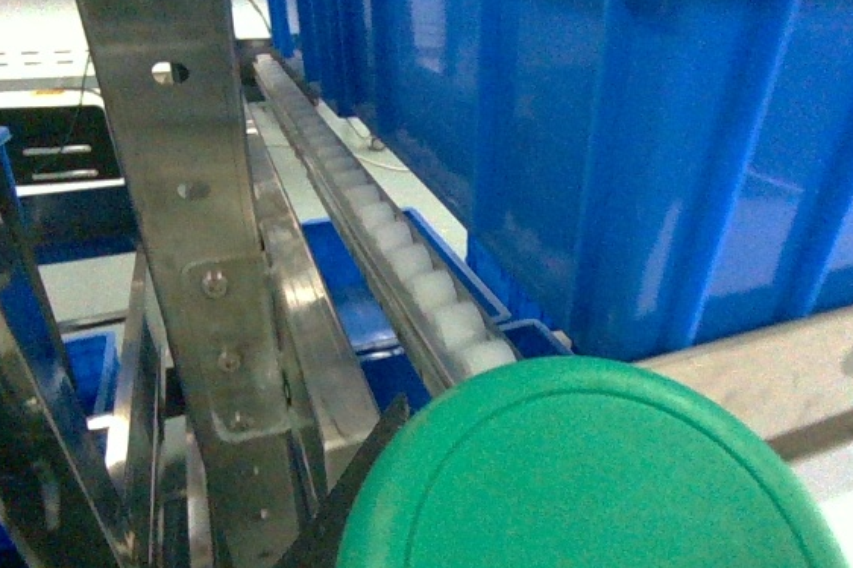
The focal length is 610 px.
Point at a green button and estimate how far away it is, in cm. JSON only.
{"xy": [592, 506], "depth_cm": 6.8}
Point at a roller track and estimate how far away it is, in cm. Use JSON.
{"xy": [404, 266], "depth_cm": 36.0}
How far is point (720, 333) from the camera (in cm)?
24.9
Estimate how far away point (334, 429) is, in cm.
22.3
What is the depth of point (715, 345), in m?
0.229
